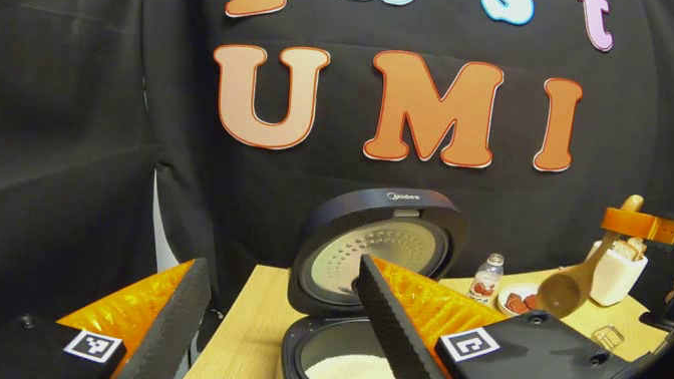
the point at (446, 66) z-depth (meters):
0.727
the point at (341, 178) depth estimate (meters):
0.856
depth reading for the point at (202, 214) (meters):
1.005
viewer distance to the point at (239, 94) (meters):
0.811
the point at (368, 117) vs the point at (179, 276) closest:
point at (179, 276)
